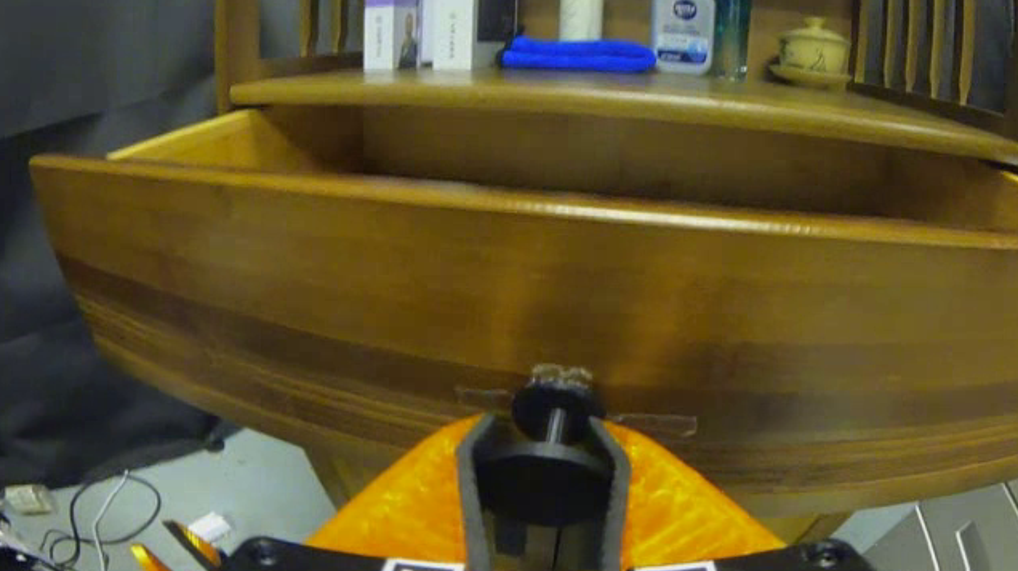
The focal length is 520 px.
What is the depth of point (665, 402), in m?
0.157
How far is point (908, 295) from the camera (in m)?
0.133
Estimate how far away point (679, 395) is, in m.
0.155
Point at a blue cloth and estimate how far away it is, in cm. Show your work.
Pixel: (532, 56)
Endpoints: (503, 51), (653, 58)
Apparent size = √((653 − 503)² + (58 − 51)²) = 150 px
Physical size ≈ 13.2 cm
Depth = focal length × physical size ÷ apparent size = 520 × 13.2 ÷ 150 = 45.8 cm
